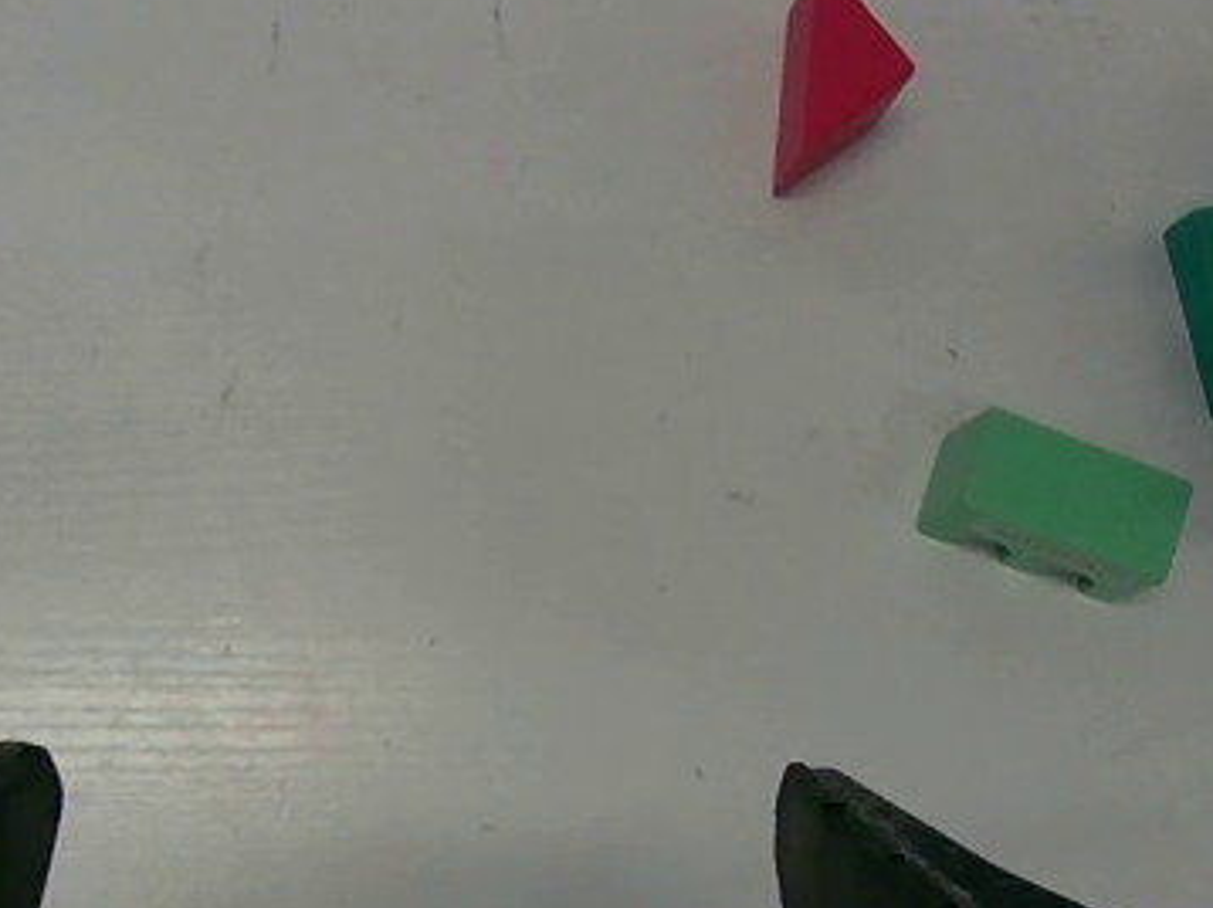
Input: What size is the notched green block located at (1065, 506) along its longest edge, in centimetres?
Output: I'd say 6.4 cm.
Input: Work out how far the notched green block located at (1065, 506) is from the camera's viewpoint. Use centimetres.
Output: 34.4 cm, roughly.
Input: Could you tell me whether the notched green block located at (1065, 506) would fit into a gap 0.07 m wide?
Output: Yes
